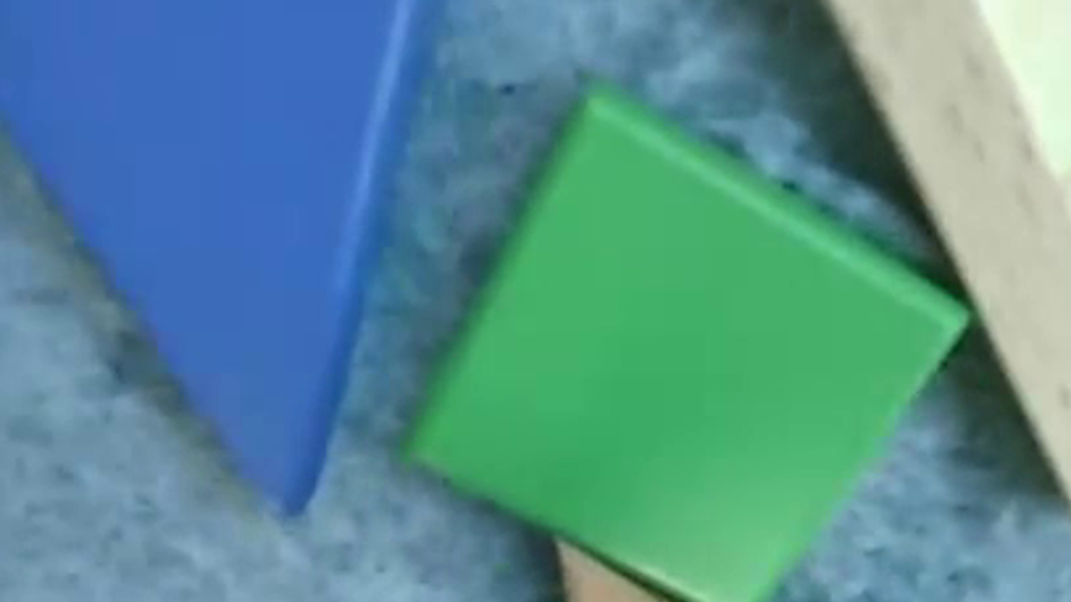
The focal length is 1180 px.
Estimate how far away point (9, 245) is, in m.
0.102
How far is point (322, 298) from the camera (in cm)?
9.5
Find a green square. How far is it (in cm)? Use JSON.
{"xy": [682, 364], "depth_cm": 9.6}
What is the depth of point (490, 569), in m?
0.115
